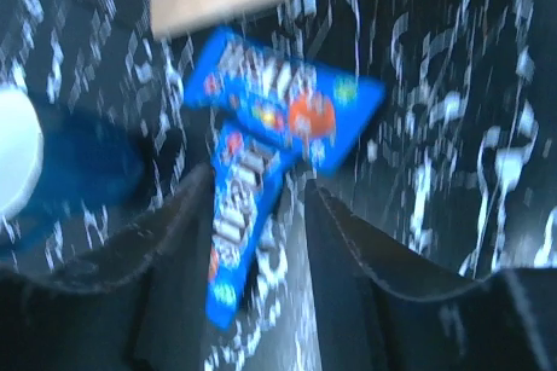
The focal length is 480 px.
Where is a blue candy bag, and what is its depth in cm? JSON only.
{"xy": [311, 110], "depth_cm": 30.6}
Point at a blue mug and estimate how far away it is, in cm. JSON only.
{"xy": [34, 160], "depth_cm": 28.1}
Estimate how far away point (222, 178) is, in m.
0.324
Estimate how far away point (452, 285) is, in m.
0.067
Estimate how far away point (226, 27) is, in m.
0.370
